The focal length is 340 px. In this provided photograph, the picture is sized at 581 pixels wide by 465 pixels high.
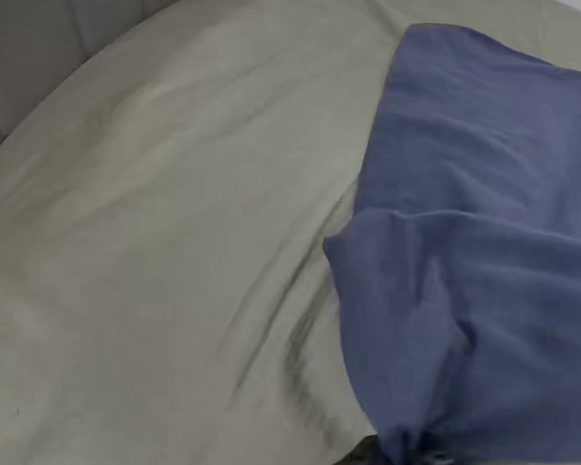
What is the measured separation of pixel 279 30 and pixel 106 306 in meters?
0.312

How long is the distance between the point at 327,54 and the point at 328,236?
0.202m

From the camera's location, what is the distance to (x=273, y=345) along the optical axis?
133 mm

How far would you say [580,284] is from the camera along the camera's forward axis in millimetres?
125

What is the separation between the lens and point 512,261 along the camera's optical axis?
142mm

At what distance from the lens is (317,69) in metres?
0.266

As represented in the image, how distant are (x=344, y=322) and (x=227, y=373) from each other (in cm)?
5.3

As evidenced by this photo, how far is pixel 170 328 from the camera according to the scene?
5.71 inches

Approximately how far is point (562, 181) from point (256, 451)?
0.228 m

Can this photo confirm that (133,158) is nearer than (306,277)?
No

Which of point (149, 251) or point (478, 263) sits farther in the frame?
point (149, 251)

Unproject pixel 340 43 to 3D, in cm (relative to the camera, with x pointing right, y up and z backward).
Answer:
(3.5, 18.2, -29.8)

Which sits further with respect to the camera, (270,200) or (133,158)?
(133,158)

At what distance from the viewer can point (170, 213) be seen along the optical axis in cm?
18.6

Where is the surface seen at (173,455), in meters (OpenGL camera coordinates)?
(-0.053, -0.082, -0.112)

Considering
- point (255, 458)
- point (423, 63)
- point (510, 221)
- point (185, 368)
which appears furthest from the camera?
point (423, 63)

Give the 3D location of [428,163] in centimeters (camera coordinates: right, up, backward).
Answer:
(7.8, 4.3, -18.6)

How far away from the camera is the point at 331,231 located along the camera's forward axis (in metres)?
0.162

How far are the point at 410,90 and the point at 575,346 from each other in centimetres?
20.7

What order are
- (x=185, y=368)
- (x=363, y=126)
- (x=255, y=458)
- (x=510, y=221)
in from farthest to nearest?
1. (x=363, y=126)
2. (x=510, y=221)
3. (x=185, y=368)
4. (x=255, y=458)

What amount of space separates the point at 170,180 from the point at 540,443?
24.1 cm

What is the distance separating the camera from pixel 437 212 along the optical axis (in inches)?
6.38

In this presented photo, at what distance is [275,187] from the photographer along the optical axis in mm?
185
